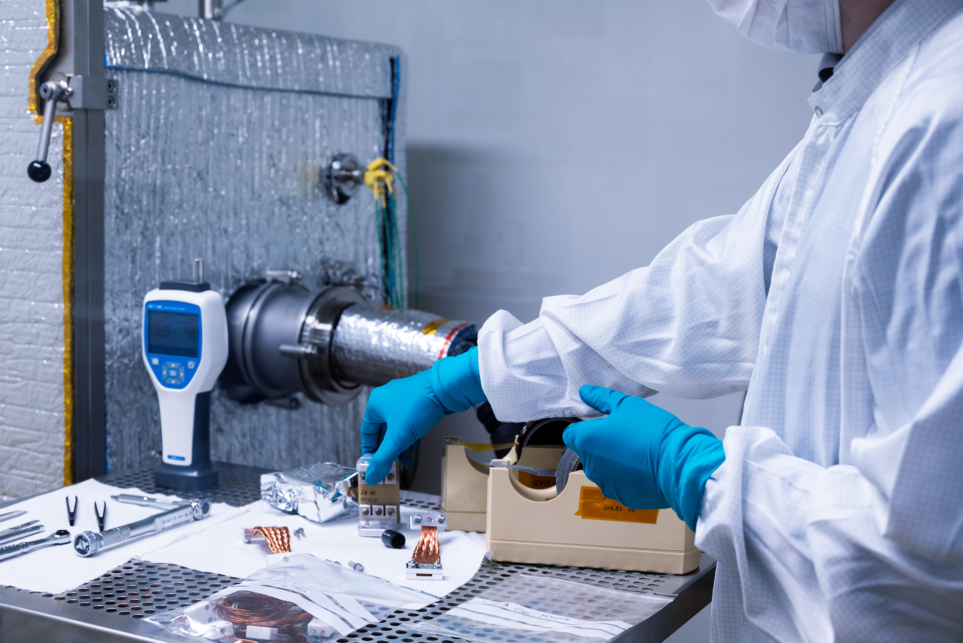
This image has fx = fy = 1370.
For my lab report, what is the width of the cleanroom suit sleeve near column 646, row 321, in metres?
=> 0.16 m
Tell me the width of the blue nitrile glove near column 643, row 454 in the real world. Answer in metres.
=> 0.10 m
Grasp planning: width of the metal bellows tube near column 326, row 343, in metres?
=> 0.17 m
